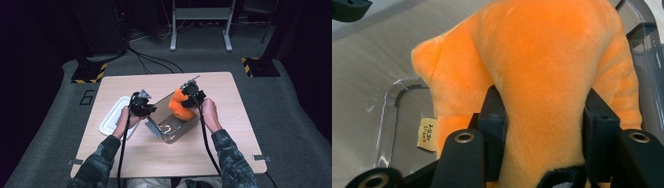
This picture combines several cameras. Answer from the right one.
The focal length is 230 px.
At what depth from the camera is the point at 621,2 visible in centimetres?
12.7

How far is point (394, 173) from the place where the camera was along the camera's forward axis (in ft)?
0.20

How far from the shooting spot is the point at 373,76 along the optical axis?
0.26 metres

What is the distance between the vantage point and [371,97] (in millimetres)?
258

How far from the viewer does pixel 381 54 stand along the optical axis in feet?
0.89

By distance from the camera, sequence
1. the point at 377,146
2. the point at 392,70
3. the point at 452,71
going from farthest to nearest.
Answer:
1. the point at 392,70
2. the point at 377,146
3. the point at 452,71

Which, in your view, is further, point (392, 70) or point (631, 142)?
point (392, 70)

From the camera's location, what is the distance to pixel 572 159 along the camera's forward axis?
7.3 centimetres

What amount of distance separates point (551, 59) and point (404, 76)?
0.730 feet

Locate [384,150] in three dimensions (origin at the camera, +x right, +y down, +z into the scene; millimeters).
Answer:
(-113, 56, 243)

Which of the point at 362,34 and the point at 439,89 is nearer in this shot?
the point at 439,89

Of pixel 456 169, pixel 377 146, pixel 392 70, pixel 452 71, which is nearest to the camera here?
pixel 456 169

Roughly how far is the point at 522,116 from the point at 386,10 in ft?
0.91

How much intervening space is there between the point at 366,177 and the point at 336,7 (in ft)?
0.40

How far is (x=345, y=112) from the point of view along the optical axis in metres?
0.26

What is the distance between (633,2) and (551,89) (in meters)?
0.10

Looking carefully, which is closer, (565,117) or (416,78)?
(565,117)

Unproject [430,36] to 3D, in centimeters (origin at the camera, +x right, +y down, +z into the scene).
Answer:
(-7.8, -6.7, 27.4)

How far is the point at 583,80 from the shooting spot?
0.08 m

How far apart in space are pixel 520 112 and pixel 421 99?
199mm

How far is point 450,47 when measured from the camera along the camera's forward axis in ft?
0.34

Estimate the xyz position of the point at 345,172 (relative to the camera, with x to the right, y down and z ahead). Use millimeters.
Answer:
(-148, 76, 240)

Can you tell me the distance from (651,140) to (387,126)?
24.4 centimetres
